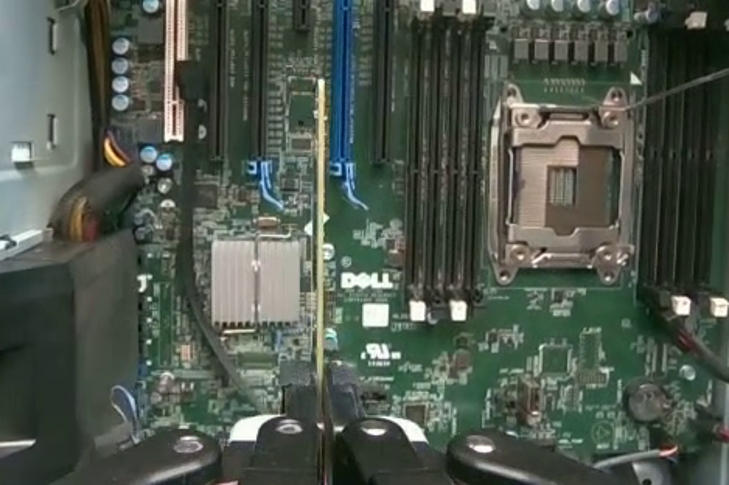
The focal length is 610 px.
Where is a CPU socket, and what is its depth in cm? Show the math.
Pixel: (563, 159)
Endpoints: (561, 106), (561, 268)
Apparent size = 268 − 106 = 162 px
True size ≈ 8.3 cm
Distance = focal length × true size ÷ apparent size = 610 × 8.3 ÷ 162 = 31.3 cm
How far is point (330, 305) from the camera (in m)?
0.32
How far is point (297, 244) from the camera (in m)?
0.31
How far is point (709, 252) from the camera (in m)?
0.32
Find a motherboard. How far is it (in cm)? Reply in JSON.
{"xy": [490, 42], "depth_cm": 31.3}
